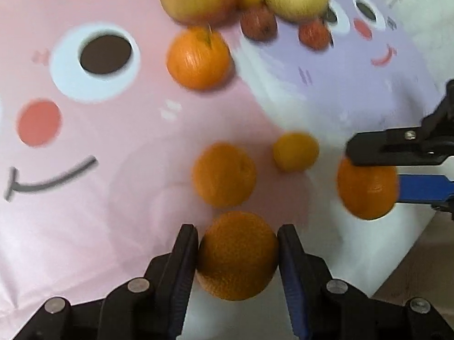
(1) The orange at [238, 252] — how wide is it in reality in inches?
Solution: 1.2
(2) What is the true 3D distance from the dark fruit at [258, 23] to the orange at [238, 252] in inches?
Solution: 7.2
